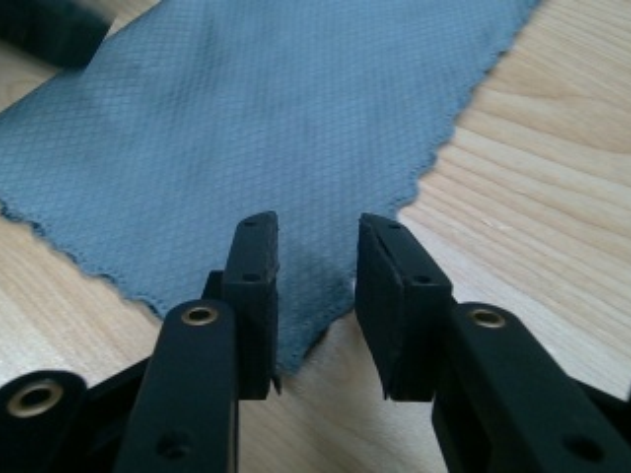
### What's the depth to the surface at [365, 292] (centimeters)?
9.1 cm

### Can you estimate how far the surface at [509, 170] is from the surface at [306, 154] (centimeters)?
6.4 cm

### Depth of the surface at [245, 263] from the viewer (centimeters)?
7.6 cm

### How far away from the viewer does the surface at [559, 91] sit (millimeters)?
159 mm

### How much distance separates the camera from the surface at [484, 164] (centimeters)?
14.0 cm

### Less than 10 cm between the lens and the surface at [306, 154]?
no

